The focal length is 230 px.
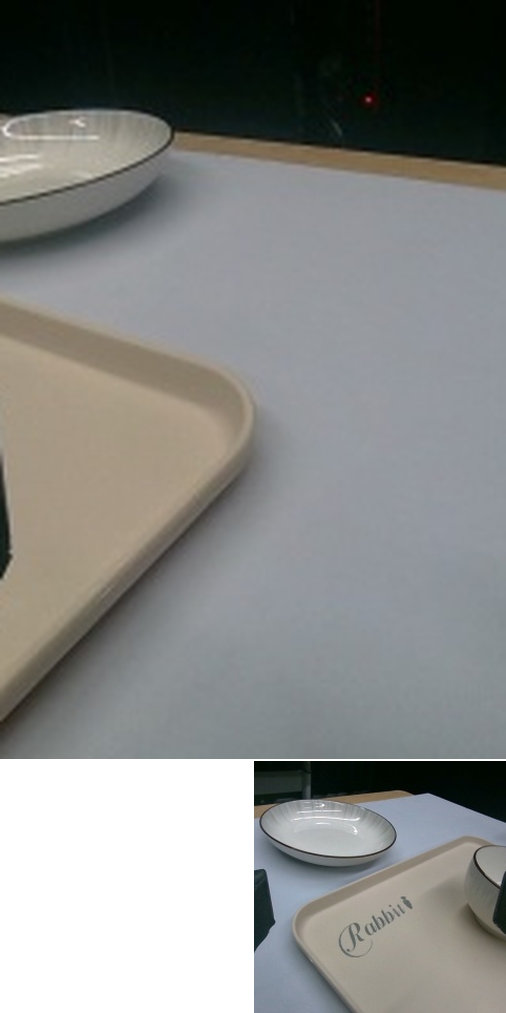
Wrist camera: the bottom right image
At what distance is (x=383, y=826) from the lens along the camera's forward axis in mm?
348

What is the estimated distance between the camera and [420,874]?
305 mm

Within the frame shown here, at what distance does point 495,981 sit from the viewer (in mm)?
195

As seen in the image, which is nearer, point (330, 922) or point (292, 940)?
point (292, 940)

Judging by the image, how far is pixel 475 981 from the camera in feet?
0.625

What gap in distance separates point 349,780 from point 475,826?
2350 mm

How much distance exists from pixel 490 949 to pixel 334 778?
2574 mm

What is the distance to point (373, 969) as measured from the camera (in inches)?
7.02

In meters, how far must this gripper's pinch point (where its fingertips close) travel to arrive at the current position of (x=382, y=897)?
0.140

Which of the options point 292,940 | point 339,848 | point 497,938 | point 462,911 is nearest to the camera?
point 292,940

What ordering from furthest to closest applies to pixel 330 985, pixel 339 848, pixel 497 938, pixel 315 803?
pixel 315 803
pixel 339 848
pixel 497 938
pixel 330 985

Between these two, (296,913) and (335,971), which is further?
(296,913)

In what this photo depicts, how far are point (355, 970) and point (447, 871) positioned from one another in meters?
0.209

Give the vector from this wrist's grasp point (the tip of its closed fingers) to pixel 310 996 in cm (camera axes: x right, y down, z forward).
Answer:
(-5.2, 7.3, 4.1)

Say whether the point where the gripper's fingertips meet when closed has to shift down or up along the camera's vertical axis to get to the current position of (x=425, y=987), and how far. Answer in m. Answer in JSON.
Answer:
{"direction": "down", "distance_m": 0.075}

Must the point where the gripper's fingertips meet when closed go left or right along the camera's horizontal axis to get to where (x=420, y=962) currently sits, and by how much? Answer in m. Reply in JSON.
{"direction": "right", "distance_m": 0.030}

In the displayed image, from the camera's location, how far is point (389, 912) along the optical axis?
0.234 meters

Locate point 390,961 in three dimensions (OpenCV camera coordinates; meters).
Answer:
(0.008, 0.061, 0.188)

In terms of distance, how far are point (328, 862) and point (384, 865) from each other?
0.291 ft

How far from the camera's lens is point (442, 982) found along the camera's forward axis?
18.3 cm

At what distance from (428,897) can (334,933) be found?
0.123m

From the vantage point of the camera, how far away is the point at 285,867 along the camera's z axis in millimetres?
262

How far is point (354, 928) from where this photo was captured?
0.681ft

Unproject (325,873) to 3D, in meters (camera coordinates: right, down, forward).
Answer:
(-0.066, -0.016, 0.267)

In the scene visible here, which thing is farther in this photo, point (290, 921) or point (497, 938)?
point (497, 938)

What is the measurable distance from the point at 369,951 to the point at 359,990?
1.38 inches

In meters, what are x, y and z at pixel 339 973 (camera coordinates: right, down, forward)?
(-0.031, 0.065, 0.169)
